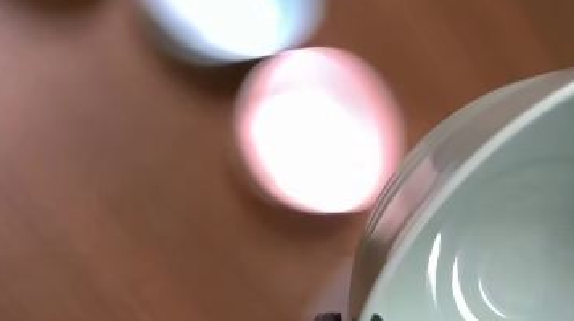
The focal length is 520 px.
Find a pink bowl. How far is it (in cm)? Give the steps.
Position in the image: (317, 119)
Endpoints: (319, 48), (319, 212)
Size in the image = 212 - 48 = 164 px
Actual size ≈ 11.9 cm
Distance from the camera = focal length × actual size / size in the image = 520 × 11.9 / 164 = 37.7 cm
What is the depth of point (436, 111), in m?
0.479
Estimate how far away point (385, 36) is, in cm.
46.2
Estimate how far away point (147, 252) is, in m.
0.315
